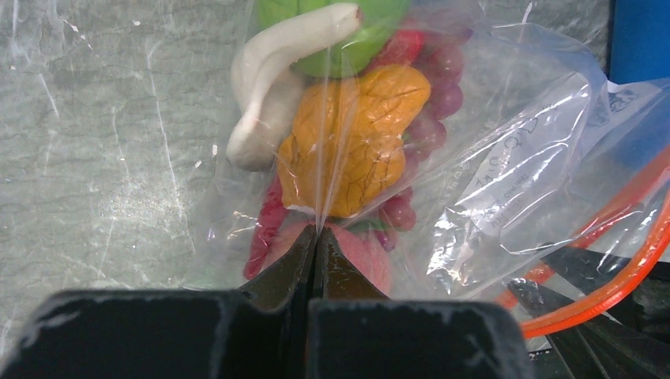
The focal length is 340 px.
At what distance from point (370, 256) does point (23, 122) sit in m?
0.184

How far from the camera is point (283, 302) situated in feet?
0.225

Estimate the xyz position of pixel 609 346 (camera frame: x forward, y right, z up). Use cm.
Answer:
(16.2, 13.2, -7.4)

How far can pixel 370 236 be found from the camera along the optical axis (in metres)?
0.188

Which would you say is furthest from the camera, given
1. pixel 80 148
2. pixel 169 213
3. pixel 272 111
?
pixel 169 213

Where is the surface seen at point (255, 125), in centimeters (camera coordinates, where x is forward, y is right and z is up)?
(15.0, -3.4, 2.9)

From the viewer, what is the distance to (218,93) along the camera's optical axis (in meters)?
0.186

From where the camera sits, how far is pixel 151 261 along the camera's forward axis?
210mm

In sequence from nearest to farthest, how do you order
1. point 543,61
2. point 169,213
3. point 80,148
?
point 80,148
point 169,213
point 543,61

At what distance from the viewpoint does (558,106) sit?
207mm

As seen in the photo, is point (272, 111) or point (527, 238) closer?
point (272, 111)

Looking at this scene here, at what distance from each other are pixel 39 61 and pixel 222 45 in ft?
0.275

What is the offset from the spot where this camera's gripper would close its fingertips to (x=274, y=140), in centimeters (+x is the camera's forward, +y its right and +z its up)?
(0.9, -2.2, 4.1)

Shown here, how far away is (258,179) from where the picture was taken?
0.209 m

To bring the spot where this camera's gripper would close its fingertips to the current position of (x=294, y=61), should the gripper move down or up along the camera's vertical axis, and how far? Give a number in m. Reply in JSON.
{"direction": "up", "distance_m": 0.072}

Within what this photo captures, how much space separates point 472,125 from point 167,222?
0.664 ft

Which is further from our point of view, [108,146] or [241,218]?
[241,218]

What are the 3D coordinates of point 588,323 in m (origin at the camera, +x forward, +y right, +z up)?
(0.168, 0.127, -0.066)

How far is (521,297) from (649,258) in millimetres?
64

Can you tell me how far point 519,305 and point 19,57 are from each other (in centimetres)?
28.5

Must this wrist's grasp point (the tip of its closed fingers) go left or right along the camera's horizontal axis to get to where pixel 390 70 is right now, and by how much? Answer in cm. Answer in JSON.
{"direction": "right", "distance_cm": 3.2}

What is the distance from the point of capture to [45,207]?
0.596 feet

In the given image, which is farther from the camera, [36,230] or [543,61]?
[543,61]

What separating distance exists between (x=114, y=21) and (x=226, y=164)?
8.7 cm

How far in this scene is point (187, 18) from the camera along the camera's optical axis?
0.169 metres

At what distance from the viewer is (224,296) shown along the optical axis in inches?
1.38

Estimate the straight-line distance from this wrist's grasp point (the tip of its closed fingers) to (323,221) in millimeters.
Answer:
13
